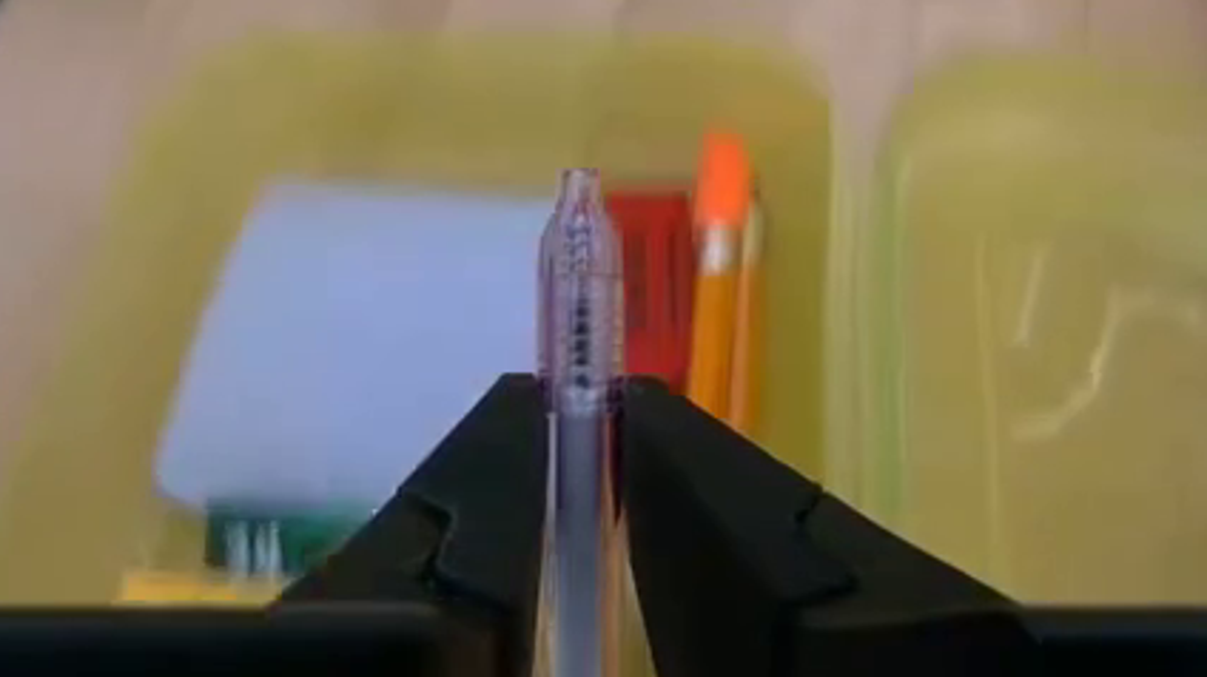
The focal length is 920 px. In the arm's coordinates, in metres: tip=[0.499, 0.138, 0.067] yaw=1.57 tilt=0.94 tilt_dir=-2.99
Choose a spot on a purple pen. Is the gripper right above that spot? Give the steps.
Purple pen: pixel (582, 308)
Going straight down, the gripper lands at: (590, 409)
Error right in the picture ~ 0.000 m
Error up in the picture ~ 0.010 m
Picture right, in the arm's axes = (cos(yaw), sin(yaw)) = (cos(1.57), sin(1.57)) = (0.001, 1.000)
Picture up, in the arm's axes = (-sin(yaw), cos(yaw)) = (-1.000, 0.001)
Move = error right * picture right + error up * picture up = 0.000 * (0.001, 1.000) + 0.010 * (-1.000, 0.001) = (-0.010, 0.000) m
Target = tip + move = (0.499, 0.138) + (-0.010, 0.000) = (0.489, 0.138) m
Length of the move = sqrt((-0.010)**2 + 0.000**2) = 0.010 m
Lined up (within 0.02 m)? 0.010 < 0.02, so yes
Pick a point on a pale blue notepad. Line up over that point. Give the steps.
Pale blue notepad: pixel (345, 339)
Going straight down, the gripper lands at: (590, 409)
Error right in the picture ~ -0.055 m
Error up in the picture ~ 0.041 m
Picture right, in the arm's axes = (cos(yaw), sin(yaw)) = (cos(1.57), sin(1.57)) = (0.001, 1.000)
Picture up, in the arm's axes = (-sin(yaw), cos(yaw)) = (-1.000, 0.001)
Move = error right * picture right + error up * picture up = -0.055 * (0.001, 1.000) + 0.041 * (-1.000, 0.001) = (-0.041, -0.055) m
Target = tip + move = (0.499, 0.138) + (-0.041, -0.055) = (0.458, 0.083) m
Length of the move = sqrt((-0.041)**2 + (-0.055)**2) = 0.069 m
Lined up before the move (within 0.02 m)? 0.069 >= 0.02, so no
